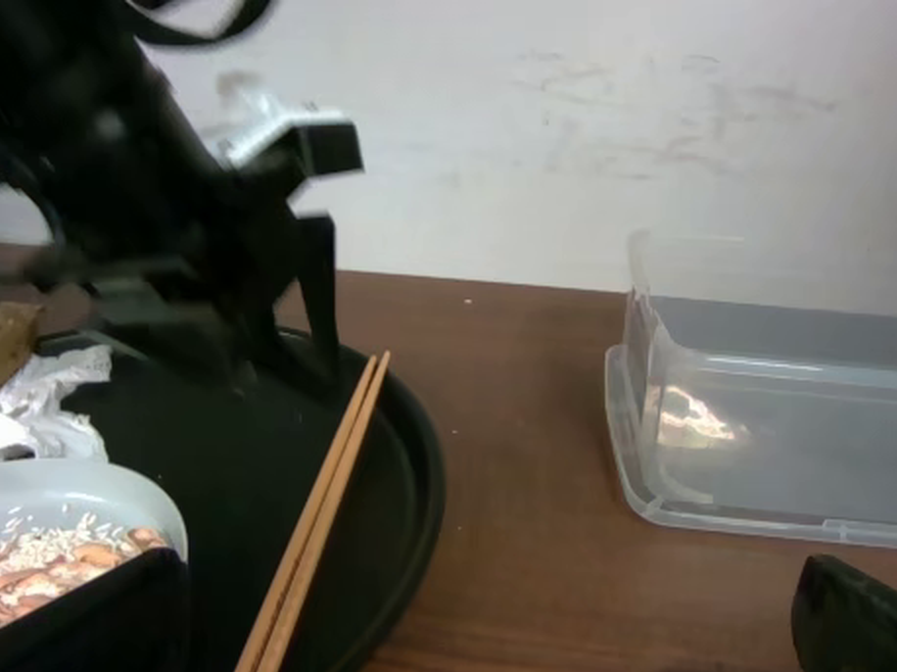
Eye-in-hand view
Q: The round black tray at <230, 443> would linger in the frame longest under a pan in which direction, right or left?
A: Left
Q: If every pixel's x were replaced by width minus x, which side would the wooden chopstick at <255, 635> land on, left or right?
A: Right
Q: On a round trip from its current spot to the wooden chopstick at <255, 635> and back, does the gripper's outbound leg head left in the camera view?
A: Yes
